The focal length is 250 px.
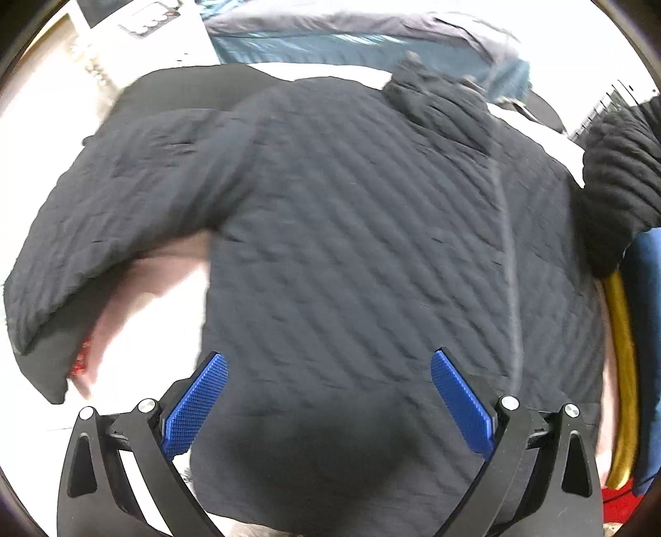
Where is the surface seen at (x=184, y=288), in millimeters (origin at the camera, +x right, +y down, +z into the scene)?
(-162, 12, 250)

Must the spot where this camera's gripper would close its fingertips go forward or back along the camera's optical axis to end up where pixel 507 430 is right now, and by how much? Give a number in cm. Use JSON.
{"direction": "back", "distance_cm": 8.0}

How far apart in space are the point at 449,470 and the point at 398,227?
211 millimetres

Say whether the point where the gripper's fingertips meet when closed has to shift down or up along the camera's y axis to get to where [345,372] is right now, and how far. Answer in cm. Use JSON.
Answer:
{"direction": "down", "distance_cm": 3.9}

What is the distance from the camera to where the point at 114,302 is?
252 mm

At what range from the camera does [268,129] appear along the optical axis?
0.235m

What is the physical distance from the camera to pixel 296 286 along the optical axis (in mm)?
213

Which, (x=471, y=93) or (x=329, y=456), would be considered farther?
(x=471, y=93)

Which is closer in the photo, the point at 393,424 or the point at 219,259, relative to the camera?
the point at 393,424

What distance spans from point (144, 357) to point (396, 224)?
1.013ft

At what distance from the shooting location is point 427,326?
0.185 metres

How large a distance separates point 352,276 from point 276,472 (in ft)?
0.589

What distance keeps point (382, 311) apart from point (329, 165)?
0.143 metres

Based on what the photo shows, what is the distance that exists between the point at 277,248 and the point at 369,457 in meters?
0.194

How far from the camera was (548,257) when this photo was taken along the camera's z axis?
0.177m

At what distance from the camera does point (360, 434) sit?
0.169m

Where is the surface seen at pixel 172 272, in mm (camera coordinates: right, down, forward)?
(-184, -7, 257)

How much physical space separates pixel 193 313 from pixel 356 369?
0.178 meters

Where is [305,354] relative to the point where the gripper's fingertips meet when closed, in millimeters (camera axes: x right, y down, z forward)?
(-19, 26, 66)

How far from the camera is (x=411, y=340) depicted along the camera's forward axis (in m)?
0.185

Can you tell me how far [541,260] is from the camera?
7.04 inches

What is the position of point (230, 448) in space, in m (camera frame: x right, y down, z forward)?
(-0.086, 0.146, 0.170)

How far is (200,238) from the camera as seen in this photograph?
0.266 m

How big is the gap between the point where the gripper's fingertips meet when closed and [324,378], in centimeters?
7.3
